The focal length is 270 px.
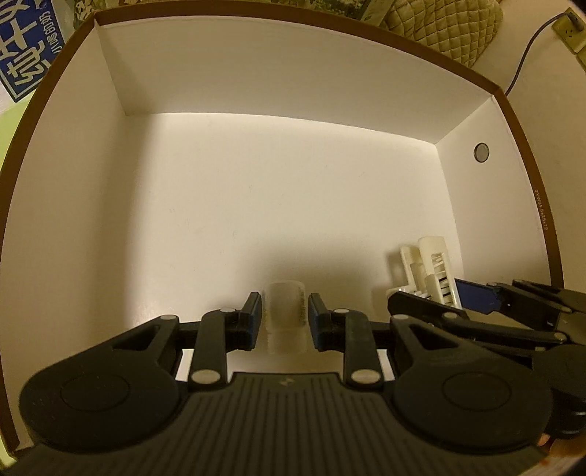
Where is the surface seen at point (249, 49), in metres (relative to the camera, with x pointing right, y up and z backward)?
(-0.026, 0.127, -0.158)

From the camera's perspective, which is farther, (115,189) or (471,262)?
(471,262)

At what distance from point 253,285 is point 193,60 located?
0.171 m

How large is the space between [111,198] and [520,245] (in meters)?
0.346

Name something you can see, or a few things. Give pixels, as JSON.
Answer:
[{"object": "small translucent cylinder", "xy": [286, 317]}]

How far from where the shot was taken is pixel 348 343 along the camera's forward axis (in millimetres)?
78

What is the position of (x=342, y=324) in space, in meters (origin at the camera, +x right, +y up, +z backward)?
(0.022, -0.037, -0.104)

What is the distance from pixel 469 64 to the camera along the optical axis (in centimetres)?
47.0

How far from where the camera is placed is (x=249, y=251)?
0.200 m

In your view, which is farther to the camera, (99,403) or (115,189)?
(115,189)

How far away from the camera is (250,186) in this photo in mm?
214

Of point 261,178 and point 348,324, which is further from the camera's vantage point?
point 261,178

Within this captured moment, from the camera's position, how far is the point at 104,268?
16.6 centimetres

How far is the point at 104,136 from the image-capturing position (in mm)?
163

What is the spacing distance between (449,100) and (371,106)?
0.263ft

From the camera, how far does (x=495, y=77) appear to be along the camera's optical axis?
434mm

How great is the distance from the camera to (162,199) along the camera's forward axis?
19.4cm
